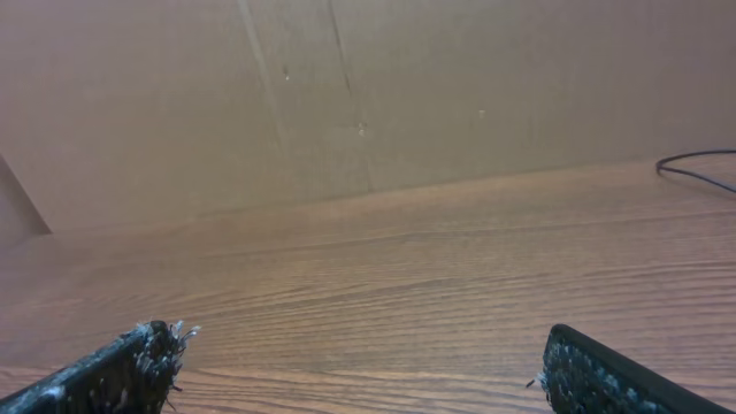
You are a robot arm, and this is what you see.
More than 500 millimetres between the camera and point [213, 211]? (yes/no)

yes

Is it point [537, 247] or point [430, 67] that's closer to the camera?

point [537, 247]

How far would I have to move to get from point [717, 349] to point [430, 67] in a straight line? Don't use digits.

four hundred fifty millimetres

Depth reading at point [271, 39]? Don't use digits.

five hundred eighty-five millimetres

